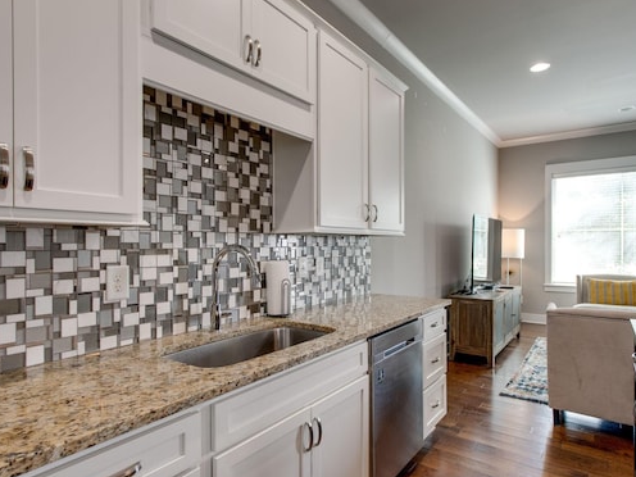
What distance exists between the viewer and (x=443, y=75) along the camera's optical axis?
3970 mm

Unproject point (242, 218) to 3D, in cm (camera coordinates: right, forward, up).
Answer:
(-37, 202, 10)

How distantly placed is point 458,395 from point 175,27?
3273 mm

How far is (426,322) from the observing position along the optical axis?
2.36 meters

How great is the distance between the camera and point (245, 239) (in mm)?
2024

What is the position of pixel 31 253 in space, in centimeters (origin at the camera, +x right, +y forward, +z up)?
(-89, 127, -5)

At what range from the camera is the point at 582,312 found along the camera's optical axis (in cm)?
265

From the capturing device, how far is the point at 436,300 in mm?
2755

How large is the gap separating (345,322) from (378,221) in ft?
2.82

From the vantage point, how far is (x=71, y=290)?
4.47ft

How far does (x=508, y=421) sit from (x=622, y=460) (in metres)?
0.68

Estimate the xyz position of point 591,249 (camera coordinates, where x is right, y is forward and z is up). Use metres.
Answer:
(4.01, 5.87, -0.17)

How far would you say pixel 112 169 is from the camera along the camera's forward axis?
1200mm

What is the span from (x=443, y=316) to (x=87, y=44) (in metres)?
2.33

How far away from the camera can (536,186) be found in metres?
6.29

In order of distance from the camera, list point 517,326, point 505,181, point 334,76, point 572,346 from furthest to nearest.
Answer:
point 505,181 > point 517,326 > point 572,346 > point 334,76

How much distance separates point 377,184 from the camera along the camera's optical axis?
2571 mm

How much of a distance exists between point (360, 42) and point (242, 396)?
2.75 meters

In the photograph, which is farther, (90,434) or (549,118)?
(549,118)

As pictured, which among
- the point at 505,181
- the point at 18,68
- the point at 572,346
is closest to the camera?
the point at 18,68

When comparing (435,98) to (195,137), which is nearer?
(195,137)

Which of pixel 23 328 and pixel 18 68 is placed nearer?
pixel 18 68

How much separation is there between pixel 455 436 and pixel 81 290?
7.93 ft
